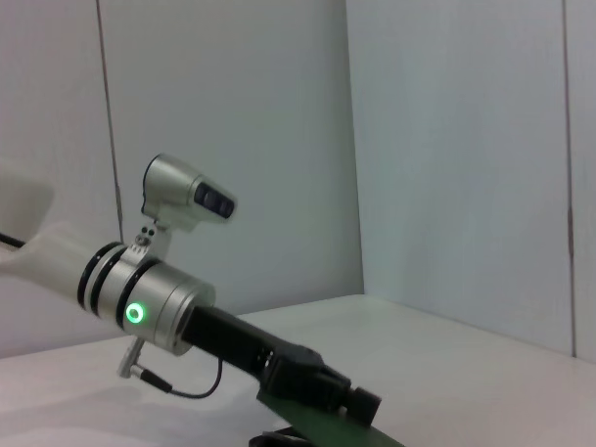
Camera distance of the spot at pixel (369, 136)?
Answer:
93.5 centimeters.
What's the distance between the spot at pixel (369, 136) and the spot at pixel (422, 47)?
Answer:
18.1 centimeters.
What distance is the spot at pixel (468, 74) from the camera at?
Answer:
71.8 centimeters.
